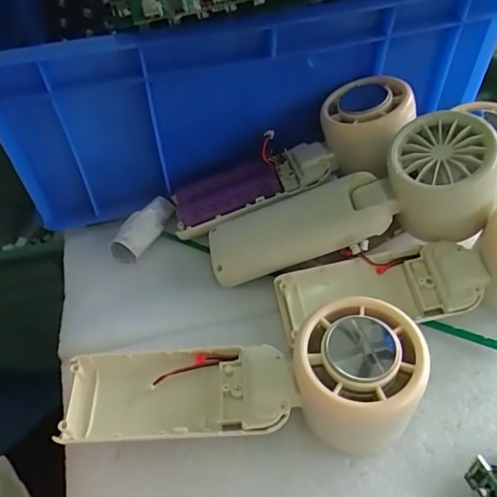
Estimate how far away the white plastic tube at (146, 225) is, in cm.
31.3
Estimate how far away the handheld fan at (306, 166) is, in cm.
30.4
